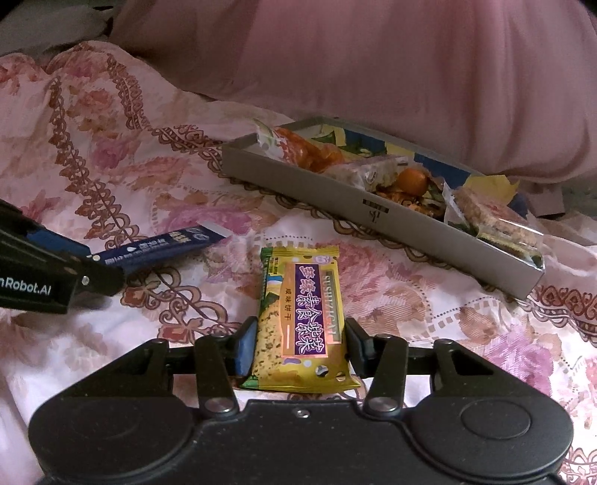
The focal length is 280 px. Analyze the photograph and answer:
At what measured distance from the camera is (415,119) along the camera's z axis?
1.528ft

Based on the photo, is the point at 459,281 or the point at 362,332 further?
the point at 459,281

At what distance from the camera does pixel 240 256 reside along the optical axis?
0.220 meters

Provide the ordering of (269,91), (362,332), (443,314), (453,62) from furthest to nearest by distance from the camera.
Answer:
(269,91), (453,62), (443,314), (362,332)

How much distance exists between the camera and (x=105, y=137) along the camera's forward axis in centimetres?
36.5

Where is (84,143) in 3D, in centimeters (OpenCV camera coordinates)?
(-38.4, -20.1, 34.8)

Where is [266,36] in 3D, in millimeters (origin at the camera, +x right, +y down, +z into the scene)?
(-87, -551, 529)

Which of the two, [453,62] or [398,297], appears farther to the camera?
[453,62]

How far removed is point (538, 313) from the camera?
0.190m

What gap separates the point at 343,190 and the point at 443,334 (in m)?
0.147

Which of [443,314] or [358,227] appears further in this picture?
[358,227]

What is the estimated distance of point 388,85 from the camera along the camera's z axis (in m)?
0.486

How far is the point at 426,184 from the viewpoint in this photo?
0.268 m

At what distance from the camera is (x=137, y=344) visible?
136 mm

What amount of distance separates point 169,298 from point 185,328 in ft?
0.102

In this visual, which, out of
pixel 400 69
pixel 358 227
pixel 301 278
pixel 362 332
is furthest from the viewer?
pixel 400 69

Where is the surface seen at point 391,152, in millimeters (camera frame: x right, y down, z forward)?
(150, -176, 424)

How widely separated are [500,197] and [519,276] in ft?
0.682

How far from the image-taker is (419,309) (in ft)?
0.619

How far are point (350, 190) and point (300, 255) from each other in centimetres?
9.6

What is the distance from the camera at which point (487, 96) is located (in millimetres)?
337

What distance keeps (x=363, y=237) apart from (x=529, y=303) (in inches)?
7.15

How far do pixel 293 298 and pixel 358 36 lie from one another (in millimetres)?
617
